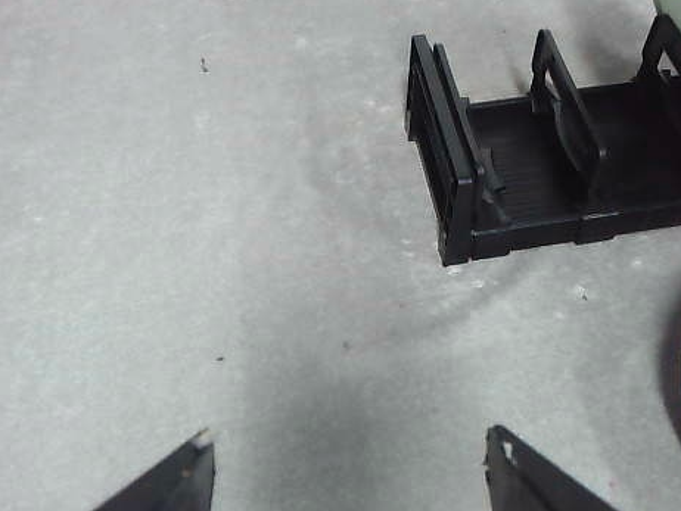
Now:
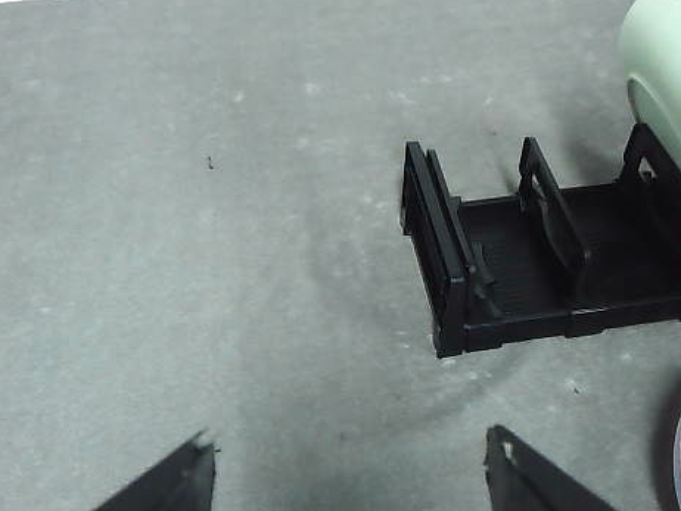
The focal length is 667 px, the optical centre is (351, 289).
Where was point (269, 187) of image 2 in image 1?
[266, 91]
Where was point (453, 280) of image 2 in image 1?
[461, 182]
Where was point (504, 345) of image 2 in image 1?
[512, 252]
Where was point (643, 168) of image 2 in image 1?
[662, 65]
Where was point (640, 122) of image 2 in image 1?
[661, 14]
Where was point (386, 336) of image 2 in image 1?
[390, 244]
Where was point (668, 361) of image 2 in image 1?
[680, 267]
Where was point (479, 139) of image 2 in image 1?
[489, 37]
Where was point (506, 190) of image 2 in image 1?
[517, 91]
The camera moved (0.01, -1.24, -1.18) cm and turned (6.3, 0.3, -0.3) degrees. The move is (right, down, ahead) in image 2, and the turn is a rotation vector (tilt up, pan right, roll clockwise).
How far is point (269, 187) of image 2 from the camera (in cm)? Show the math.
Same point in image 1: (266, 91)
Lens distortion: small
Without the rotation = (266, 91) rotated by (-6.3, -0.3, 0.3) degrees = (266, 168)
Parallax in y = 168 - 187 = -19 px
Pixels from centre = 168 - 289 = -121 px
Depth = (focal length * move down - pixels from centre * move ahead) / parallax = (667 * (-1.24) - (-121) * (-1.18)) / (-19) = (-827.08 - 142.78) / (-19) = -969.86 / (-19) = 51.0 cm
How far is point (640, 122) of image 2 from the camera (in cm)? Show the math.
Same point in image 1: (661, 14)
Lens distortion: small
Without the rotation = (661, 14) rotated by (-6.3, -0.3, 0.3) degrees = (646, 98)
Parallax in y = 98 - 122 = -24 px
Pixels from centre = 98 - 289 = -191 px
Depth = (focal length * move down - pixels from centre * move ahead) / parallax = (667 * (-1.24) - (-191) * (-1.18)) / (-24) = (-827.08 - 225.38) / (-24) = -1052.46 / (-24) = 43.9 cm
